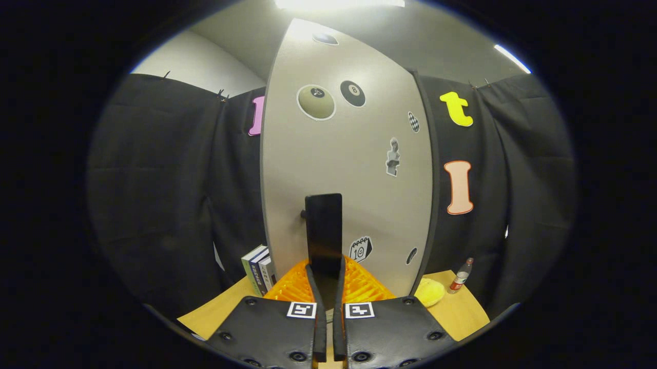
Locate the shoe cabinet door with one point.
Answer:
[348,169]

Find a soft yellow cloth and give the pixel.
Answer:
(430,292)

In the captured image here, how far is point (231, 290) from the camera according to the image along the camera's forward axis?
0.27 m

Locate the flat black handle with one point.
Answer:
(324, 232)

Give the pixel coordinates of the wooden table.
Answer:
[462,312]

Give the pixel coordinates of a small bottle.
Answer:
(461, 277)

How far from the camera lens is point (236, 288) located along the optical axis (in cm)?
28.7
